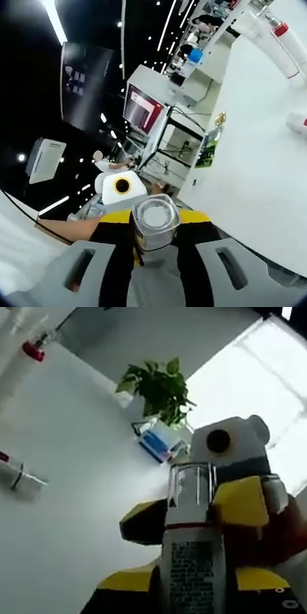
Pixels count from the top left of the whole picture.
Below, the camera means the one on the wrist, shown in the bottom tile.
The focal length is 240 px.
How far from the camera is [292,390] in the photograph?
88.51 inches

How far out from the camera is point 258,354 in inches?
93.42

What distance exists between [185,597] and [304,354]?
9.984ft

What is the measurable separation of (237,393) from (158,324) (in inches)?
52.69

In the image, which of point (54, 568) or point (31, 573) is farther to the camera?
point (54, 568)

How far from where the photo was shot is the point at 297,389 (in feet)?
7.322

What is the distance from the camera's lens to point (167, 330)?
265.1 cm

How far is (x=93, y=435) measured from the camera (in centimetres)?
61.9

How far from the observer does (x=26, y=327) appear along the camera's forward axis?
0.260 meters

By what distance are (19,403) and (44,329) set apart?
0.184m

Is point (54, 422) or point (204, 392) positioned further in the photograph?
point (204, 392)

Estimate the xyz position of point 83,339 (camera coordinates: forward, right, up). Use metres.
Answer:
(2.935, -1.033, 1.662)

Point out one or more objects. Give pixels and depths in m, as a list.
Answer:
- small white bottle (2, 465): 0.247 m
- potted plant (155, 390): 1.126 m
- red cap (33, 351): 0.291 m
- slim bottle (191, 566): 0.088 m

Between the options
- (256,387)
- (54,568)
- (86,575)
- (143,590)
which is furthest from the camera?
(256,387)

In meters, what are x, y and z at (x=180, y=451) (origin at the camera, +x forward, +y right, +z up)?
(1.144, 0.130, 0.043)

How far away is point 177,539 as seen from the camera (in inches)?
3.73

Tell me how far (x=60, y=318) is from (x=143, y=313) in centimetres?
108.8

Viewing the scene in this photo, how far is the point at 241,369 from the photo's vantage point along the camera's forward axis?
7.971ft
